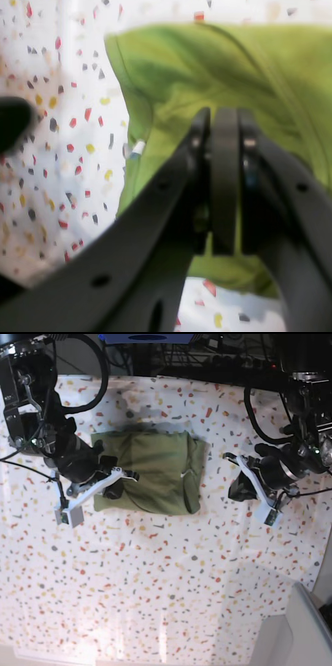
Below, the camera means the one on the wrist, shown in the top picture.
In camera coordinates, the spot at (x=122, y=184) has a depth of 0.31 m.
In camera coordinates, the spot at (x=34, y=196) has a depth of 0.41 m.
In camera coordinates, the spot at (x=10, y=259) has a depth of 0.44 m.
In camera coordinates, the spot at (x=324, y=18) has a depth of 0.19 m.
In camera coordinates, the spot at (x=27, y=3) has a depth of 0.39 m.
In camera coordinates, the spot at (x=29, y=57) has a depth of 0.39 m.
